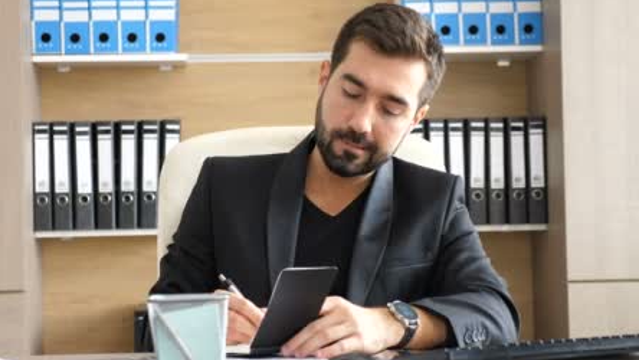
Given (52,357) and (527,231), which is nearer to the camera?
(52,357)

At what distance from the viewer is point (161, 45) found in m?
3.59

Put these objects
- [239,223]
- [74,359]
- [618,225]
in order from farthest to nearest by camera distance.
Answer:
[618,225]
[239,223]
[74,359]

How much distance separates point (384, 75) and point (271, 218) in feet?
1.05

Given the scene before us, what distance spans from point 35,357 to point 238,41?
2.38 metres

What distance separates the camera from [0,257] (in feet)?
11.4

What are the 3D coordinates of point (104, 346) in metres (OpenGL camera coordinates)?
(-0.68, -0.53, -3.79)

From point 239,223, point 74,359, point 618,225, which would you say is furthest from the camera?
point 618,225

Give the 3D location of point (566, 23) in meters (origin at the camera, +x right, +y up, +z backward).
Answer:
(0.71, 0.45, -3.49)

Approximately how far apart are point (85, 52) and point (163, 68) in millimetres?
303

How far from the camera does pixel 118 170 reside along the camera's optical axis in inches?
141

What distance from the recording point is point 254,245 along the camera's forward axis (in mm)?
2122

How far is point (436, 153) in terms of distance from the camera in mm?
2360

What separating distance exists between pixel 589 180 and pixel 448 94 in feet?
1.95

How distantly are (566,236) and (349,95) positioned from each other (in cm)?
156

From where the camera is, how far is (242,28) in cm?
385

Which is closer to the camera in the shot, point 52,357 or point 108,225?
point 52,357

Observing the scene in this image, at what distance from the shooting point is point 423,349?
5.72 ft

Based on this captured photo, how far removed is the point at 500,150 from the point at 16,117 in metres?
1.44

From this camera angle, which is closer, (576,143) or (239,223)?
(239,223)

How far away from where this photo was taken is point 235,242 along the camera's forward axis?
2.14m

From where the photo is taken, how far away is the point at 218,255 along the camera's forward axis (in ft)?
7.06

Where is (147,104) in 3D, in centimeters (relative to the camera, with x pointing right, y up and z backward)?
(-55, 24, -383)
